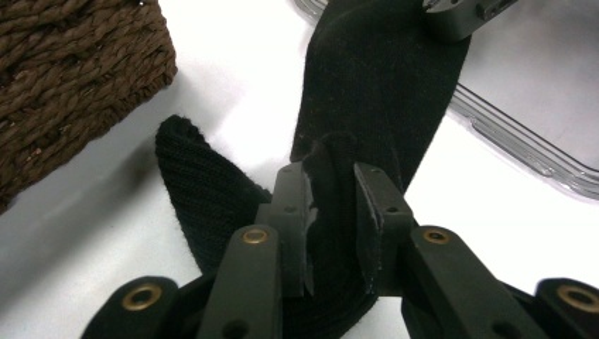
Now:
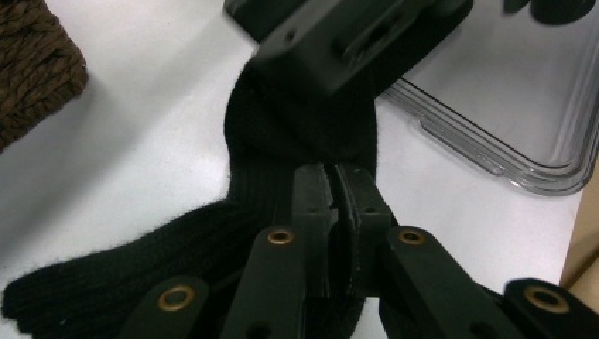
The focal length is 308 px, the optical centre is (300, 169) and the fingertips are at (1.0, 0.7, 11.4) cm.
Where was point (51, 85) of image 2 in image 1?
[152, 75]
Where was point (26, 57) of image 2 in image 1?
[139, 51]
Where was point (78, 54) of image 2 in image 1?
[173, 50]
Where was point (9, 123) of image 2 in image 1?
[120, 106]
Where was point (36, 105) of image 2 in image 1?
[138, 92]
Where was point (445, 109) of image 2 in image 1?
[497, 112]
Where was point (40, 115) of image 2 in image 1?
[139, 101]
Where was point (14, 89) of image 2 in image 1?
[128, 78]
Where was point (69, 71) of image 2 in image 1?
[166, 64]
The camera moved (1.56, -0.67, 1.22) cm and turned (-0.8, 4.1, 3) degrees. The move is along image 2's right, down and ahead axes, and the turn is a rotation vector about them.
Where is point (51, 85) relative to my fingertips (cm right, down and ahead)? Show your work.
Match in image 1: (152, 75)
Lens distortion: small
With the camera's turn undone = (152, 75) rotated by (0.8, -4.1, -3) degrees = (118, 75)
Shift in x = 118 - 51 = 67 px
Pixels from centre = 118 - 300 = -182 px
Depth = (focal length * move right - pixels from centre * move ahead) / shift = (308 * 1.56 - (-182) * 1.22) / 67 = (480.48 - (-222.04)) / 67 = 702.52 / 67 = 10.5 cm
Right of the camera = (x - centre x) * depth / focal length = (51 - 300) * 10.5 / 308 = -8.5 cm
Down from the camera = (y - centre y) * depth / focal length = (85 - 169) * 10.5 / 308 = -2.9 cm
Offset = (right, down, depth) - fingertips = (-8.5, -2.9, 10.5) - (1.0, 0.7, 11.4) = (-9.5, -3.6, -0.9) cm
Between the fingers? no
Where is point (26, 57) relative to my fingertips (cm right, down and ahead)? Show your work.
Match in image 1: (139, 51)
Lens distortion: small
With the camera's turn undone = (139, 51) rotated by (0.8, -4.1, -3) degrees = (102, 51)
Shift in x = 102 - 26 = 76 px
Pixels from centre = 102 - 300 = -198 px
Depth = (focal length * move right - pixels from centre * move ahead) / shift = (308 * 1.56 - (-198) * 1.22) / 76 = (480.48 - (-241.56)) / 76 = 722.04 / 76 = 9.5 cm
Right of the camera = (x - centre x) * depth / focal length = (26 - 300) * 9.5 / 308 = -8.5 cm
Down from the camera = (y - centre y) * depth / focal length = (57 - 169) * 9.5 / 308 = -3.5 cm
Offset = (right, down, depth) - fingertips = (-8.5, -3.5, 9.5) - (1.0, 0.7, 11.4) = (-9.5, -4.2, -1.9) cm
Between the fingers? no
